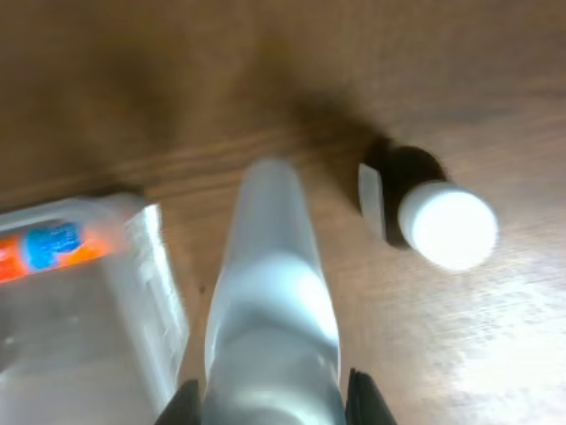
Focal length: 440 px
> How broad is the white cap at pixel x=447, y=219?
about 3.8 centimeters
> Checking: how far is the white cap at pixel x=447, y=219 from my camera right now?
about 16.6 centimeters
